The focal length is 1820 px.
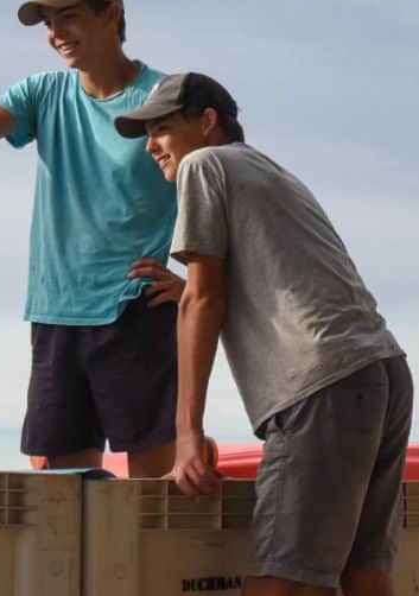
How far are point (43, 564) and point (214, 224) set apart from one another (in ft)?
3.01

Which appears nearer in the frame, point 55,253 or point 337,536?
point 337,536

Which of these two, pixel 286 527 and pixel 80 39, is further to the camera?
pixel 80 39

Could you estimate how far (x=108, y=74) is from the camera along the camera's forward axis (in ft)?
17.3

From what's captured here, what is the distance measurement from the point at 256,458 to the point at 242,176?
190cm

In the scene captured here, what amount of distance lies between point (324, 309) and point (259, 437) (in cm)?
37

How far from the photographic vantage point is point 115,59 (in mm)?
5295

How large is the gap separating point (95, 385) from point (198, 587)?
909mm

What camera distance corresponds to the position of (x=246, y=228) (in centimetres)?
445

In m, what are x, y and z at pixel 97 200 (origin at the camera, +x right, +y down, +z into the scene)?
(-0.31, -0.28, 5.11)

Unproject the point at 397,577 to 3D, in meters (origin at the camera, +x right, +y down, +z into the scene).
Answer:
(0.48, 0.72, 4.73)

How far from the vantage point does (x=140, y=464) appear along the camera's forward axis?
16.8ft

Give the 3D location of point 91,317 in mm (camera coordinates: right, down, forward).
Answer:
(-327, 54, 5048)

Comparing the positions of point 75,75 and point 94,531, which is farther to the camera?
point 75,75

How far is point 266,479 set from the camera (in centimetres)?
435

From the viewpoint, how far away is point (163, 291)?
16.3 ft

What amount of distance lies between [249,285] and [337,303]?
22 cm

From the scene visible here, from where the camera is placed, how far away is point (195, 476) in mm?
4294

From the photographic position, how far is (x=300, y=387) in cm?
434

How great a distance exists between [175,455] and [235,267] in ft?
2.53

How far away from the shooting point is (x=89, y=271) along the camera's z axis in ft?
16.6
